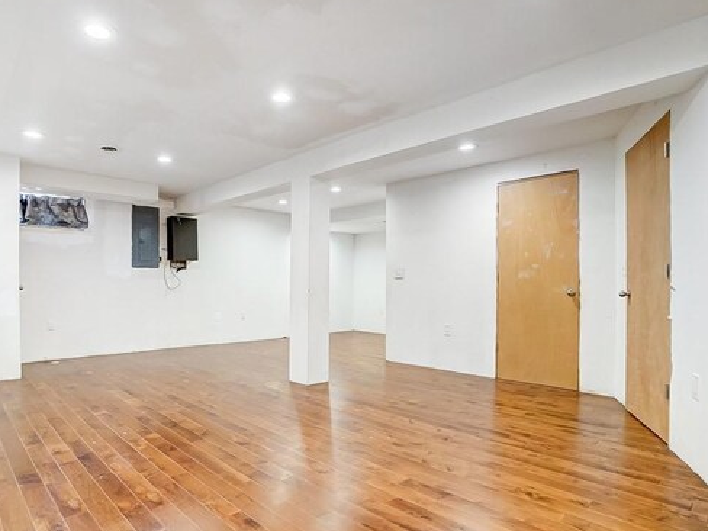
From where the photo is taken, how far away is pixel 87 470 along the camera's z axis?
2.25 meters

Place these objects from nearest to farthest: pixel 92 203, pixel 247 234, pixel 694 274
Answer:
pixel 694 274 < pixel 92 203 < pixel 247 234

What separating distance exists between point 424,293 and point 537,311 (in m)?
1.35

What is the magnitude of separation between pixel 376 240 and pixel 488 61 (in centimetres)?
679

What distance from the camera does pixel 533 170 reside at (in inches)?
187

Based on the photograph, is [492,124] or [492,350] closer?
[492,124]

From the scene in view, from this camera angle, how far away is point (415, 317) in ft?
18.3

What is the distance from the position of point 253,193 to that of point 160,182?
4.92 ft

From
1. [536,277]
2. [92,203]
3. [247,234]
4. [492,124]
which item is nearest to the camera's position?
[492,124]

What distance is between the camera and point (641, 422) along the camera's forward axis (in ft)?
11.1

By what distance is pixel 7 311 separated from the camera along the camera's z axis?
4.28 m

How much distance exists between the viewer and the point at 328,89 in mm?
3002

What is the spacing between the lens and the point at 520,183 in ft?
15.9

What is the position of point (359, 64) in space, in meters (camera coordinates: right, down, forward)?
(0.02, -1.26, 2.68)

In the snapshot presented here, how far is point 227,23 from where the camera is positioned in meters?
2.18

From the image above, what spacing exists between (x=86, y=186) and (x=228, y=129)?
105 inches

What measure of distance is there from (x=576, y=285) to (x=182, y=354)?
16.8 ft

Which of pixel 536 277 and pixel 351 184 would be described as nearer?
pixel 536 277

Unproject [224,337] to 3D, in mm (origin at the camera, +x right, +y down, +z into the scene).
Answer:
(-2317, 1274, 7252)

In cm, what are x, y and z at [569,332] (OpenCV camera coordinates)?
(216, 69, 448)

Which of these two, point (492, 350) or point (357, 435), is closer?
point (357, 435)

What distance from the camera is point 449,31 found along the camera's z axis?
2359mm

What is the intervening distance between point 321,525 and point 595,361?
3.51m
